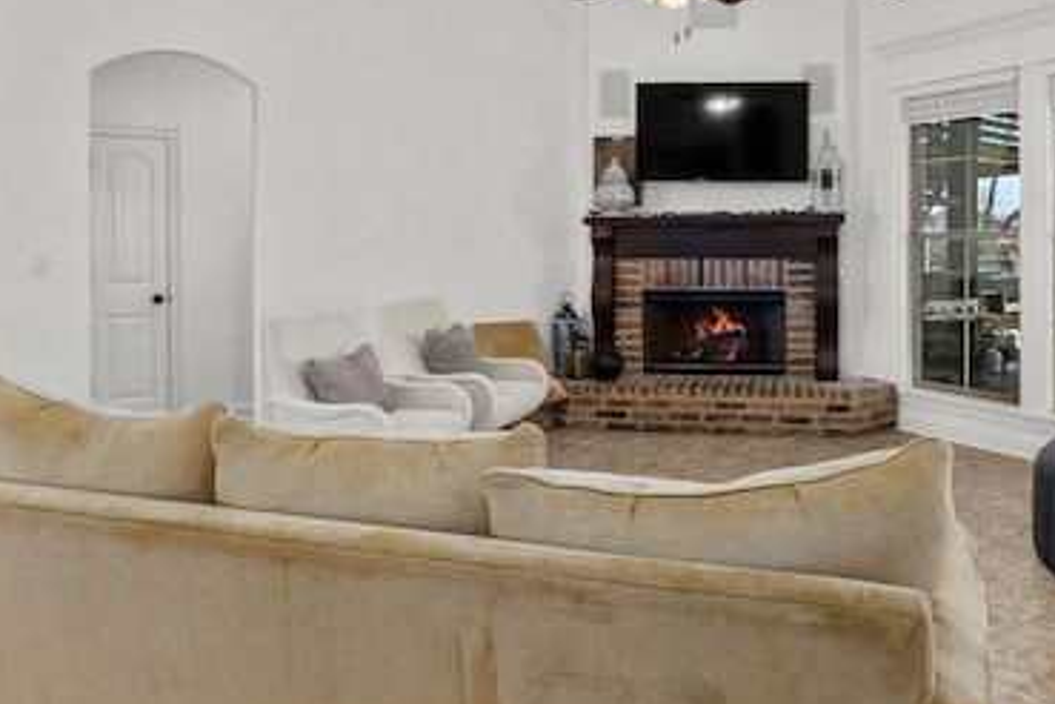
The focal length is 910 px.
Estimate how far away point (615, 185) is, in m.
6.055
